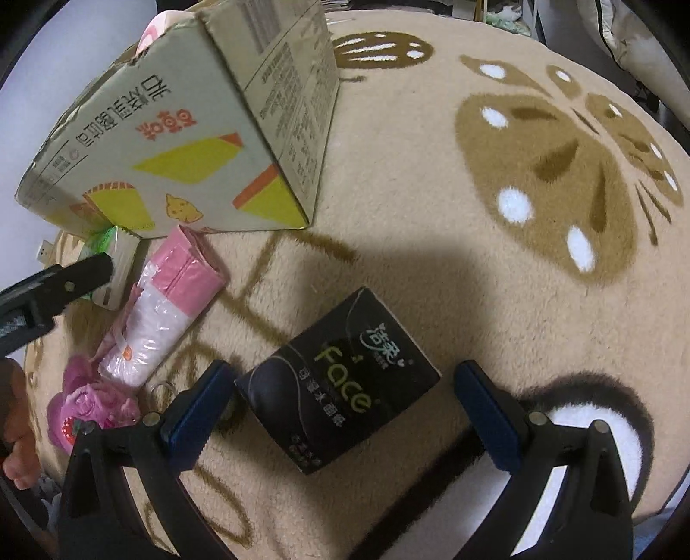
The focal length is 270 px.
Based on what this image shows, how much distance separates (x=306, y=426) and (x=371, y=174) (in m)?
0.13

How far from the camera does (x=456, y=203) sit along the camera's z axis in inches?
4.90

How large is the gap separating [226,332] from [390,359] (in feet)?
0.28

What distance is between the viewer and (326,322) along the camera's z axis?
0.10 metres

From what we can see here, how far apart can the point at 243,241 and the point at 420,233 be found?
0.09 m

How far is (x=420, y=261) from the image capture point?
0.12 metres

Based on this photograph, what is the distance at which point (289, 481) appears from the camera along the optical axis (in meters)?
0.10

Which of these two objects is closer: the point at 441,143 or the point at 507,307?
the point at 507,307

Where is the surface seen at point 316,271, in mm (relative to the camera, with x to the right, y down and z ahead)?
(-13, -7, 126)

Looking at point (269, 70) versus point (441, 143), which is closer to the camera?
point (269, 70)

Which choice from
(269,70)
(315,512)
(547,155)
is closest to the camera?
(269,70)

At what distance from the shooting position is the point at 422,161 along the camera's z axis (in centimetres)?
13.5

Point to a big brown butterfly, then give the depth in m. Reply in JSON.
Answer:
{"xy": [556, 172], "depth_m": 0.119}

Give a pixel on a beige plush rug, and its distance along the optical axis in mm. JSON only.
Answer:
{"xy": [431, 241], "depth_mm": 121}

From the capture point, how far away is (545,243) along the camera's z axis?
110 mm

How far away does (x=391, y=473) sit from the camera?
9.2 centimetres

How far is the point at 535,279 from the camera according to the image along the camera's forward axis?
106 mm

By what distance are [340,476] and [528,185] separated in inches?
7.11

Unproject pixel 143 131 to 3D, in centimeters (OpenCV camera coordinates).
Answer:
(-6.9, -5.3, 6.0)
